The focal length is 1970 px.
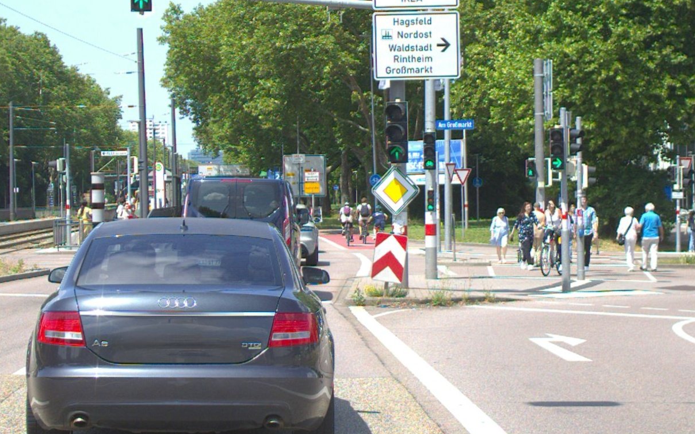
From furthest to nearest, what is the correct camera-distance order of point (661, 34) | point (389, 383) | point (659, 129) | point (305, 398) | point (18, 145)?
point (659, 129) → point (661, 34) → point (18, 145) → point (389, 383) → point (305, 398)

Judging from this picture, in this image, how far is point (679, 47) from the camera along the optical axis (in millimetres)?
75993

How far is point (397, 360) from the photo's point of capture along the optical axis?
1941 cm

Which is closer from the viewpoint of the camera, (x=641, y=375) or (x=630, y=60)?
(x=641, y=375)

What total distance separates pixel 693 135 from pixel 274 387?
6815 centimetres

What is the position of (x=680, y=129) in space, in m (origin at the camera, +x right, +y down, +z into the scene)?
(12.78, -3.34, 76.45)

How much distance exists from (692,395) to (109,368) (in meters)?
6.86

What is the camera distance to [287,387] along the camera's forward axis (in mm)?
10659

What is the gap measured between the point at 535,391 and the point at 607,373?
2111 mm

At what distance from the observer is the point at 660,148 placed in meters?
79.3

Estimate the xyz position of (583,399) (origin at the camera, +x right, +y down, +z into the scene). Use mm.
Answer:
(1856, 1428, 15599)

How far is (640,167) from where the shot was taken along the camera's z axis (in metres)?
78.2

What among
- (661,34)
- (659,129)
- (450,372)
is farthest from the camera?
(659,129)

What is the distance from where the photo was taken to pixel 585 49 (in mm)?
74247

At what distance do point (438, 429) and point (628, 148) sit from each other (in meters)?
64.1

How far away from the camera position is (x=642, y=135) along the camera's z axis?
76448mm

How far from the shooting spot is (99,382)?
10.7 meters

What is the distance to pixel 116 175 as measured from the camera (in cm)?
6184

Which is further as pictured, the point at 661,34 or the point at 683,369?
the point at 661,34

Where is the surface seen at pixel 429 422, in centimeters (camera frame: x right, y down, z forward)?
(57, 143, 1384)

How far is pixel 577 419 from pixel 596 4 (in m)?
62.4

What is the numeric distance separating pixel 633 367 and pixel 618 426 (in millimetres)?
5194

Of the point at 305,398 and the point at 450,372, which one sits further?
the point at 450,372
